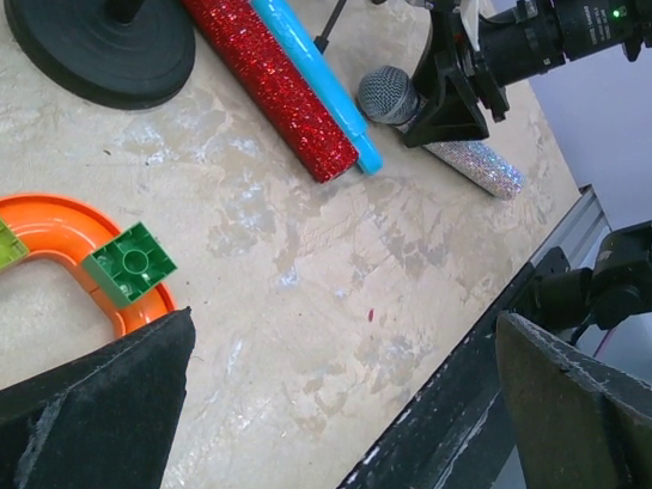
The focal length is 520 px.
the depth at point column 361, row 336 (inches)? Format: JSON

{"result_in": 16.0}

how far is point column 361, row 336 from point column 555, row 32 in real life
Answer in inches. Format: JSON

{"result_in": 11.1}

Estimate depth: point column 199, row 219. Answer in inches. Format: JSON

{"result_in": 13.6}

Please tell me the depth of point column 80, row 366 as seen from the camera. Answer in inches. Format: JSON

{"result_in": 4.1}

